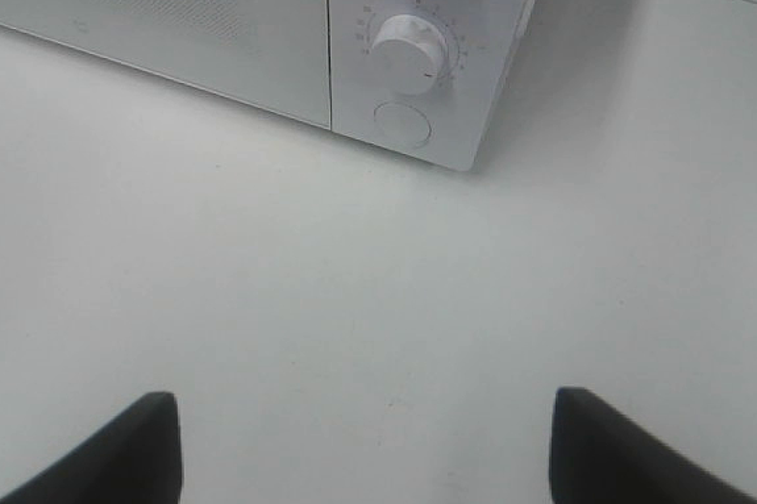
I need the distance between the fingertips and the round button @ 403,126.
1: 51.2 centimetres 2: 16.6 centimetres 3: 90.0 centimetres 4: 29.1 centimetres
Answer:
4: 29.1 centimetres
